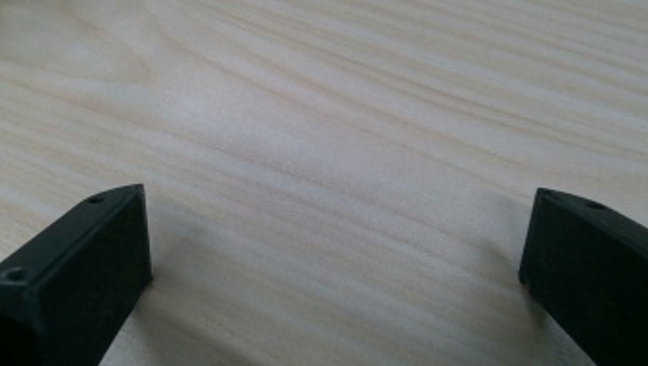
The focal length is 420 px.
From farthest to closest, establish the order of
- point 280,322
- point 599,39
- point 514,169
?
point 599,39, point 514,169, point 280,322

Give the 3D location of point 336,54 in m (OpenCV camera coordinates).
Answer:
(0.004, -0.041, 0.132)

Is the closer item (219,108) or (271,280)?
(271,280)

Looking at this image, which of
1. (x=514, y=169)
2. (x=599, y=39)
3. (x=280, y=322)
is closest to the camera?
(x=280, y=322)

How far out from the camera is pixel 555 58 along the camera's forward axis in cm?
13.7

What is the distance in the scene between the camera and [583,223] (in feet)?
0.248

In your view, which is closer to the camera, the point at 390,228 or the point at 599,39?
the point at 390,228

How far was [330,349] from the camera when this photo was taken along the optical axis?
0.095m

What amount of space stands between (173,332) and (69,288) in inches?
1.60

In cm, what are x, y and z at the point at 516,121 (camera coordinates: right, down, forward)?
(5.6, -1.8, 12.5)

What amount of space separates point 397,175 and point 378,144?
0.011 meters

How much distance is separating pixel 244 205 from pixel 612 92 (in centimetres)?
11.6

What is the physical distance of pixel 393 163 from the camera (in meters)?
0.117

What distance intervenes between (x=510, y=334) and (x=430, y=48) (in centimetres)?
8.6

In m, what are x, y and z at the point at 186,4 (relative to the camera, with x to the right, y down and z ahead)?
(-0.047, -0.061, 0.138)

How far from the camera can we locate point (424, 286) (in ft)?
0.337

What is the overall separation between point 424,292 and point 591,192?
0.180 feet

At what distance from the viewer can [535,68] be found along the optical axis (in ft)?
0.441

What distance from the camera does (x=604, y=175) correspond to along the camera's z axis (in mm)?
119

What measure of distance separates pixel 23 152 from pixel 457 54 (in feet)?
0.438

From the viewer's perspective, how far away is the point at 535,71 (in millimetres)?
134

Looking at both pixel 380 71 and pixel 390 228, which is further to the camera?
pixel 380 71

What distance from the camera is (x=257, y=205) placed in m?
0.109
